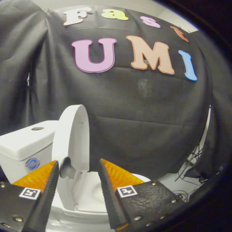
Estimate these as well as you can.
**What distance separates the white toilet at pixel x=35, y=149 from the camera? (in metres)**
It's about 0.223 metres away.

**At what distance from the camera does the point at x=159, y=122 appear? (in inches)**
Roughly 31.6 inches from the viewpoint.

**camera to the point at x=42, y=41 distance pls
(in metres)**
The camera is 0.539 metres from the point at x=42, y=41.

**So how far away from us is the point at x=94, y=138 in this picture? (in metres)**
Its depth is about 0.775 metres.

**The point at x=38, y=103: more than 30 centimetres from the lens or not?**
Yes

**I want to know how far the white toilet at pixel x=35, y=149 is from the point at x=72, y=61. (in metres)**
I'd say 0.743 metres.

